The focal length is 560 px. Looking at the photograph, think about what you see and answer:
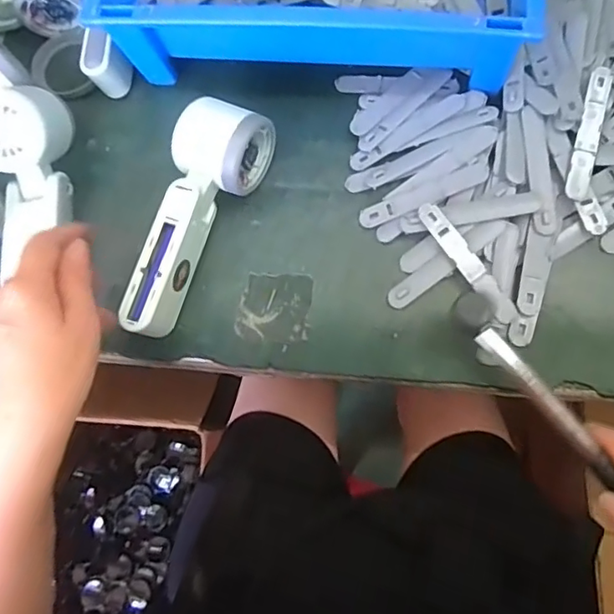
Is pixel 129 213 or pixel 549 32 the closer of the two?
pixel 549 32

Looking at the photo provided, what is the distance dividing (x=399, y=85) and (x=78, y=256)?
25.9 cm

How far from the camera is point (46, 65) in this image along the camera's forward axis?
463 millimetres

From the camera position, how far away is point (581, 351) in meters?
0.363

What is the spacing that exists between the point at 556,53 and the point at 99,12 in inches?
12.68

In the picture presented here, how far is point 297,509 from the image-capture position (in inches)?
19.44

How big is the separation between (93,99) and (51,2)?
0.081 m

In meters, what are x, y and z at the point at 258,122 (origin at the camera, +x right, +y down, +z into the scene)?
(-0.033, -0.126, 0.370)

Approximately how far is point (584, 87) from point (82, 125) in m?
0.384

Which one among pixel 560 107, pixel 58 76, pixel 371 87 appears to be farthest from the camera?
pixel 58 76

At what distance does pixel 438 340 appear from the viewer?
37.7 centimetres

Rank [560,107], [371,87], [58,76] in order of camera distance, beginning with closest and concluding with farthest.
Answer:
1. [560,107]
2. [371,87]
3. [58,76]

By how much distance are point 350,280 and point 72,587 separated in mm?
806

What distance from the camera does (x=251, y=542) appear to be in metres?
0.465

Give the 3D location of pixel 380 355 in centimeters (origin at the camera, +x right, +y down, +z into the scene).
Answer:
(5.0, 3.1, 38.3)

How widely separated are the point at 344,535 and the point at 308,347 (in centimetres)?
17.1

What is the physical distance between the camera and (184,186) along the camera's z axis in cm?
37.4

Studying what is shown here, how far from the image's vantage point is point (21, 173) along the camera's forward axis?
413 millimetres

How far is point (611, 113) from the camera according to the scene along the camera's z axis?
36.4 cm

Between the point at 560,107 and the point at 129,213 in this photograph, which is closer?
the point at 560,107

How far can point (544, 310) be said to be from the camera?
1.230 ft

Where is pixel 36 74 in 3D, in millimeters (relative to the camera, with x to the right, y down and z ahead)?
(-222, -193, 456)
